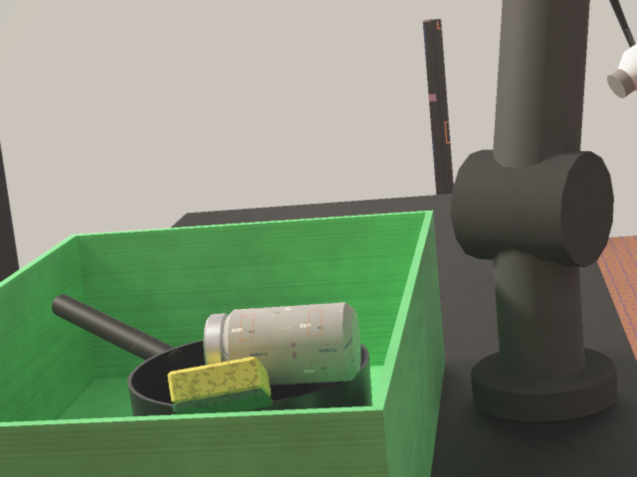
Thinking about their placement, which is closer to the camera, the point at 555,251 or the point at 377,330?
the point at 555,251

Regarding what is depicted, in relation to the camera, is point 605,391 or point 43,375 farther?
point 43,375

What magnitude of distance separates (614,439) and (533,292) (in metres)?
0.153

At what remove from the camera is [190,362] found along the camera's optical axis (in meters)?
1.124

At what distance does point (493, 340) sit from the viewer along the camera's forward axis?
1.445 m

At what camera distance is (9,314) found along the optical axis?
3.934 feet

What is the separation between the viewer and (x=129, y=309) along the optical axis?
1.404 metres

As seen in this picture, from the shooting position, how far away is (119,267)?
4.575 feet

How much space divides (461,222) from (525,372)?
155 millimetres

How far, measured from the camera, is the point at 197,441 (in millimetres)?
781

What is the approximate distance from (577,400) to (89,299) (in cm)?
55.5

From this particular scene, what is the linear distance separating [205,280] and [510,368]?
360mm

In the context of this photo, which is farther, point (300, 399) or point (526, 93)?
point (526, 93)

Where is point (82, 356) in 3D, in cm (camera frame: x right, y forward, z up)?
(-25.9, 138.8, -12.9)

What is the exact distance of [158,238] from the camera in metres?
1.381

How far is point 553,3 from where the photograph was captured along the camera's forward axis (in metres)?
1.158

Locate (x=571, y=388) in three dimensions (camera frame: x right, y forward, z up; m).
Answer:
(0.234, 1.170, -0.138)
